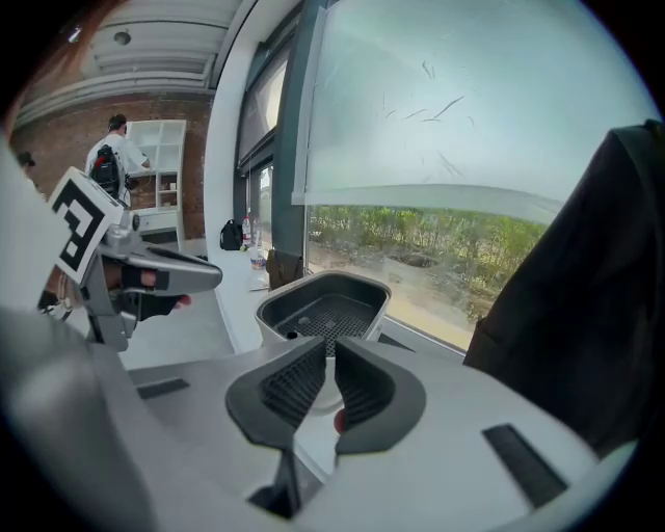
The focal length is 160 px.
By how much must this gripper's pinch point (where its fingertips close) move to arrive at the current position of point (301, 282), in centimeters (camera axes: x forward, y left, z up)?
(21.3, 5.4, 1.1)

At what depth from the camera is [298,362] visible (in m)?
0.08

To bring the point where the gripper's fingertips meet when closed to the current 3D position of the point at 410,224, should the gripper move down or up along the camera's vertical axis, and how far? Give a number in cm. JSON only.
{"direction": "up", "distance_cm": 14.6}

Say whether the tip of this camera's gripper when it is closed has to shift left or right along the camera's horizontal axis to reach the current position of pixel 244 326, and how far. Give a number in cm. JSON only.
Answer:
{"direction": "left", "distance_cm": 25.3}

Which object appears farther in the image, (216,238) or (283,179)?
(216,238)

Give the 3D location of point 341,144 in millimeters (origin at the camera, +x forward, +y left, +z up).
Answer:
(435, -32, 377)

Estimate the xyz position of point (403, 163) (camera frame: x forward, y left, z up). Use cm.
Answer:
(31.6, -17.2, 23.4)

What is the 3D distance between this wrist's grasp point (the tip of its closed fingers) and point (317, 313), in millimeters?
222

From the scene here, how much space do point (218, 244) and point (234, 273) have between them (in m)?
0.66

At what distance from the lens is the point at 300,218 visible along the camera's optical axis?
24.87 inches

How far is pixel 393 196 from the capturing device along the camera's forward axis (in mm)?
356

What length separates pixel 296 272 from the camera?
0.49 m

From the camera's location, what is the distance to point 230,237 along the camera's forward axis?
43.93 inches

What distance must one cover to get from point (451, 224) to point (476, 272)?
119mm

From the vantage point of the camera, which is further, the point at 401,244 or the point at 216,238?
the point at 216,238

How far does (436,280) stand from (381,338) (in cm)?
20.1

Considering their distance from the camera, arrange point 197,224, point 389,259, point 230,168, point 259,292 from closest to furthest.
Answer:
point 389,259
point 259,292
point 230,168
point 197,224

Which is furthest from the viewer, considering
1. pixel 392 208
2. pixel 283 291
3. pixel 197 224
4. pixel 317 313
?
pixel 197 224

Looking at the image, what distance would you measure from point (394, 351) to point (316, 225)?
0.59 metres

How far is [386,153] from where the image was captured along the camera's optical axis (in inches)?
13.41

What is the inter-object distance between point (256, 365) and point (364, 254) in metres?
0.46

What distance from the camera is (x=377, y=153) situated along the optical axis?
0.36 metres

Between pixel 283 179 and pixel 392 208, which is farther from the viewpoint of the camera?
pixel 283 179

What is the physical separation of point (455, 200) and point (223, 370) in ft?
1.32

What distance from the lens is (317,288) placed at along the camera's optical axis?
355 millimetres

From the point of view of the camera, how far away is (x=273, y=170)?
0.54 metres

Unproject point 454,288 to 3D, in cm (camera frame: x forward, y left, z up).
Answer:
(31.3, -29.3, -6.2)
